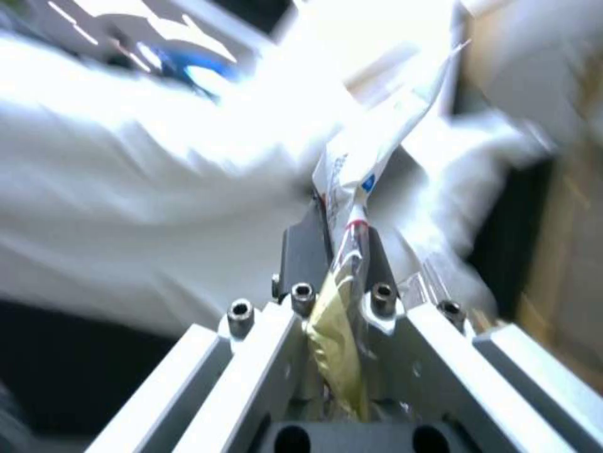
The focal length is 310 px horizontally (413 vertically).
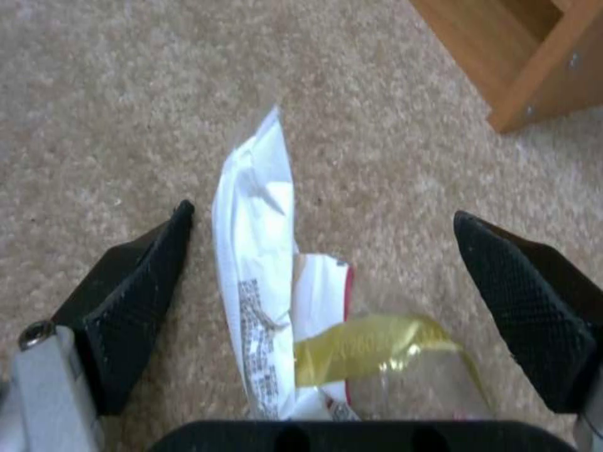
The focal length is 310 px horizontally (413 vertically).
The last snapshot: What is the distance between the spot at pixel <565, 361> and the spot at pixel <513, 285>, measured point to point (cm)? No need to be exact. 2
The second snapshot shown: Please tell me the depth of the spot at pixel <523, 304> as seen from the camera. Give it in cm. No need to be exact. 9
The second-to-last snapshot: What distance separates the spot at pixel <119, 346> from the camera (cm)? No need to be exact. 42
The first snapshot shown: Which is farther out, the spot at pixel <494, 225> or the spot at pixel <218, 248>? spot at pixel <494, 225>
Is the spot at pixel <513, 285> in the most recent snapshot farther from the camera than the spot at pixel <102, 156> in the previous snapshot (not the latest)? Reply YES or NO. NO
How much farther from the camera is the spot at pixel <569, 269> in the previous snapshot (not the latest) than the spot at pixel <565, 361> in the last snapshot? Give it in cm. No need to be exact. 49
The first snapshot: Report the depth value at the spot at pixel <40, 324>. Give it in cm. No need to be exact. 38
